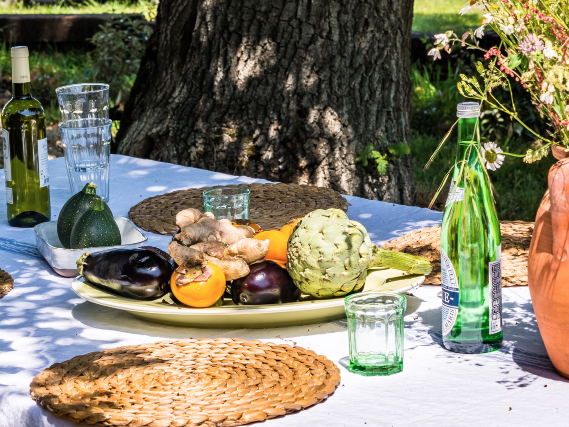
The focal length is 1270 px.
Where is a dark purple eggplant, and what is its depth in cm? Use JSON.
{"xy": [128, 272], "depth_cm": 158.8}
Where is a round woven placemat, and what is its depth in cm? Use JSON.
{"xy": [186, 383], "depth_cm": 139.9}
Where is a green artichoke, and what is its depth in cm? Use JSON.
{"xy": [339, 256], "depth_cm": 153.1}
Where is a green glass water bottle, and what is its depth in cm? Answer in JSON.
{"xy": [470, 248], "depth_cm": 145.3}
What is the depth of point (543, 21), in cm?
131.1
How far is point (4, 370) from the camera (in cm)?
146.6
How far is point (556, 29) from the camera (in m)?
1.301
